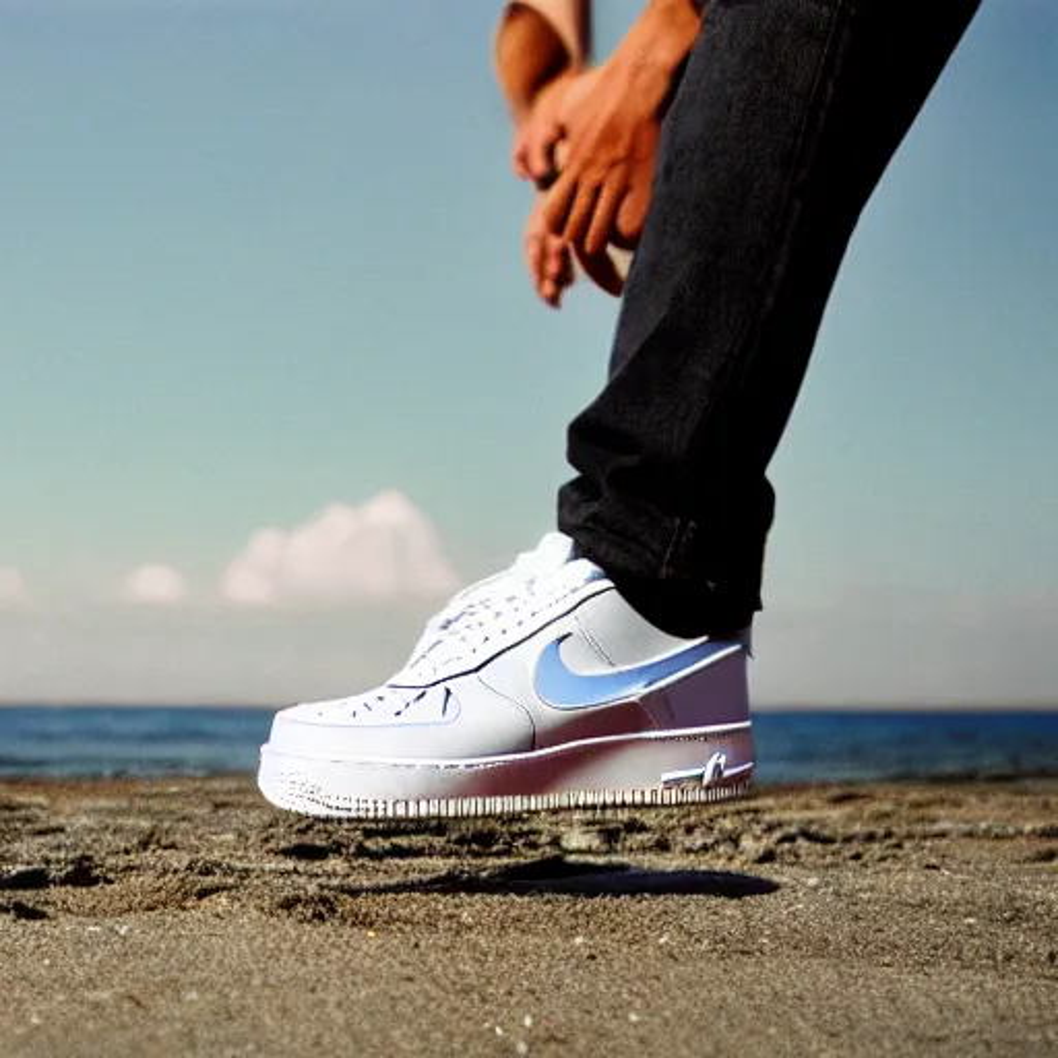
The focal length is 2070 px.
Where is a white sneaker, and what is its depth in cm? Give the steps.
Pixel: (527, 711)
Edge pixels: (263, 753), (742, 678)
Size in pixels = √((742 - 263)² + (753 - 678)²) = 485 px
Physical size ≈ 29.4 cm
Depth = focal length × physical size / size in pixels = 2070 × 29.4 / 485 = 125.5 cm
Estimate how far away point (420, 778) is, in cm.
123.6
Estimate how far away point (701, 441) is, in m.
1.168
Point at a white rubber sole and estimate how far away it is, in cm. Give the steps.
Pixel: (519, 780)
Edge pixels: (263, 792), (751, 763)
Size in pixels = √((751 - 263)² + (792 - 763)²) = 489 px
Physical size ≈ 29.6 cm
Depth = focal length × physical size / size in pixels = 2070 × 29.6 / 489 = 125.3 cm
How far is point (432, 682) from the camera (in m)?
1.261
